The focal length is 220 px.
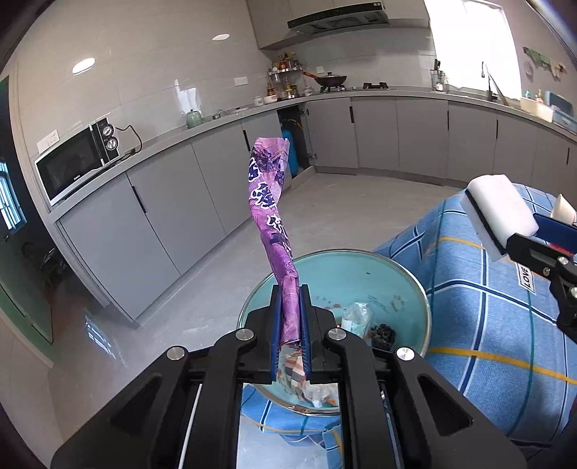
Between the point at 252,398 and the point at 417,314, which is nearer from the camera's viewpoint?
the point at 417,314

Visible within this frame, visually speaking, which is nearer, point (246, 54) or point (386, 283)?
point (386, 283)

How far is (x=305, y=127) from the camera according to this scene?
193.1 cm

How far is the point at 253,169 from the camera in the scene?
0.19 meters

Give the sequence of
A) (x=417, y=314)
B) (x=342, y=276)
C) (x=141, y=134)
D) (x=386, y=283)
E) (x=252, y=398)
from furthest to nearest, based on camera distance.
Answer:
(x=141, y=134)
(x=252, y=398)
(x=342, y=276)
(x=386, y=283)
(x=417, y=314)

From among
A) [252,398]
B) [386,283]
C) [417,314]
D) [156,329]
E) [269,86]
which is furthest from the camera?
[269,86]

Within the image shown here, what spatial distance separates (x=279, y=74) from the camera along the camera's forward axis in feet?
6.63

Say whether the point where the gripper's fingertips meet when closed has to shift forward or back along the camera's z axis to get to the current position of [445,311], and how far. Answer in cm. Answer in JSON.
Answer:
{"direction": "forward", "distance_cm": 5.9}

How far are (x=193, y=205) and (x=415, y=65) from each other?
2297mm

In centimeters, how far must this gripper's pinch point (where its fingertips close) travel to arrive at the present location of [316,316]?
4.2

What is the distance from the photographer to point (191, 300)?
1.09m

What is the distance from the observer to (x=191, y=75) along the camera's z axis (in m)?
1.36

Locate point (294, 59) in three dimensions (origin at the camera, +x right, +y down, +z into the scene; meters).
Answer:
(0.066, -2.013, 1.938)

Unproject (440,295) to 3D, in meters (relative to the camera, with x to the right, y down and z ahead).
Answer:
(0.177, 0.068, 0.211)

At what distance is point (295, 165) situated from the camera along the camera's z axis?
6.608 ft

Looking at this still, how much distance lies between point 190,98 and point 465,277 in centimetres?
198.4

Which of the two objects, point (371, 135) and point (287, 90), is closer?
point (371, 135)

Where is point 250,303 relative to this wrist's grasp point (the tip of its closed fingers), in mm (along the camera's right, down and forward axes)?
(-49, 48, 138)

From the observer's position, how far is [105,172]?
2.221 feet

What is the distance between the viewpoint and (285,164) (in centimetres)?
20.3

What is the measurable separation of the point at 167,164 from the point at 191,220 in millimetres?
343

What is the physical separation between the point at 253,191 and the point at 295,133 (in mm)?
2051

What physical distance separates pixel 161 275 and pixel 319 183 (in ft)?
4.97

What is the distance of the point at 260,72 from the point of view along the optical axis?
6.291ft

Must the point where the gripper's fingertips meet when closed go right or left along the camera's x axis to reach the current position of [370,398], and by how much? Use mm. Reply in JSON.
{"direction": "right", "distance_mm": 22}

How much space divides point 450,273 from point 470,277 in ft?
0.09

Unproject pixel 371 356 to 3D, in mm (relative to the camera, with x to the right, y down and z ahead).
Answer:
(27, 40, 62)
